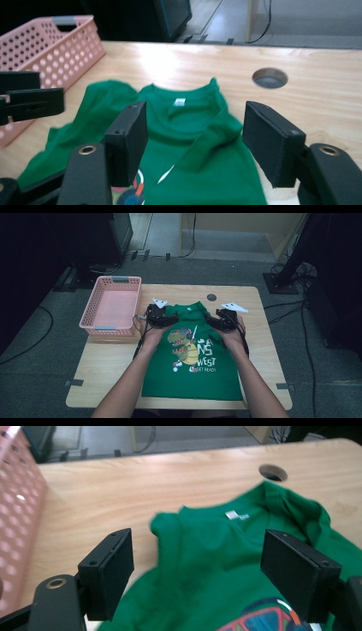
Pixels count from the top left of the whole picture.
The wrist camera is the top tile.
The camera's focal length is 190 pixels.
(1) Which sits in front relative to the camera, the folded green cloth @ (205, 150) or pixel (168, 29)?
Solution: The folded green cloth @ (205, 150)
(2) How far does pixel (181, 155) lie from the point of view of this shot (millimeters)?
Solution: Roughly 218 millimeters
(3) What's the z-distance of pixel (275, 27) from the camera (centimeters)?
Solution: Roughly 155.2 centimeters
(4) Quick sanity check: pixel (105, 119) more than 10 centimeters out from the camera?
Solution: Yes
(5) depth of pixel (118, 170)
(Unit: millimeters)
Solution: Roughly 72 millimeters
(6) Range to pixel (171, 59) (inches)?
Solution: Roughly 14.5 inches
